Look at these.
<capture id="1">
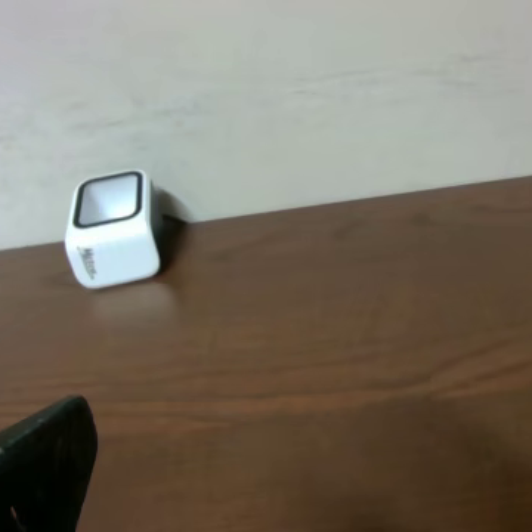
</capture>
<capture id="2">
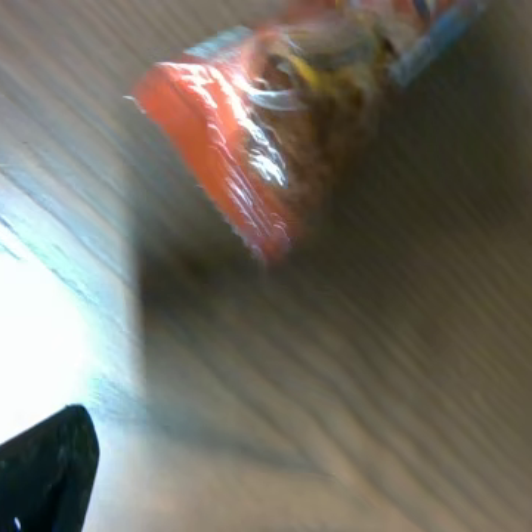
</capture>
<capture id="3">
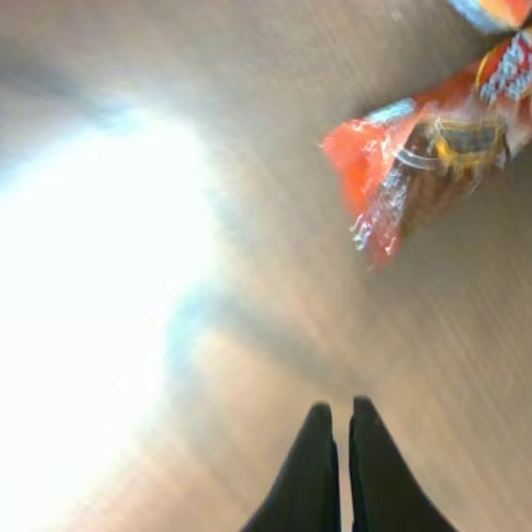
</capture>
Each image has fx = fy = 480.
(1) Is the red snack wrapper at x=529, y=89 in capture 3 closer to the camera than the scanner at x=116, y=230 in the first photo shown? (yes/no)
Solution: Yes.
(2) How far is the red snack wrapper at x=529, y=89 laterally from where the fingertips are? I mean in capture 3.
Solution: Right by 0.070 meters.
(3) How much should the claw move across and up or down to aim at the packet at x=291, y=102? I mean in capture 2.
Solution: Left by 0.010 meters / up by 0.058 meters.
